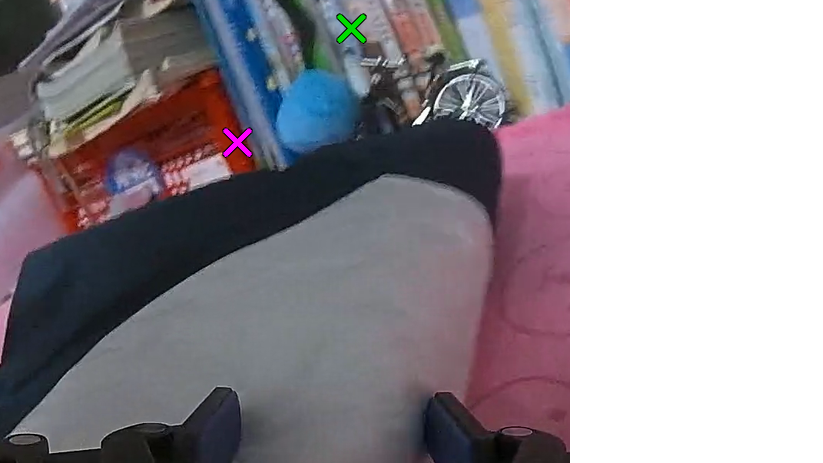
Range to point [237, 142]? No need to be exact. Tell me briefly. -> Maybe 58 centimetres.
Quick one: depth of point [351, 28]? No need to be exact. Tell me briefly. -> 51 centimetres.
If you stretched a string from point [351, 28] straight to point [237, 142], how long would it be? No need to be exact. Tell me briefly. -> roughly 16 centimetres
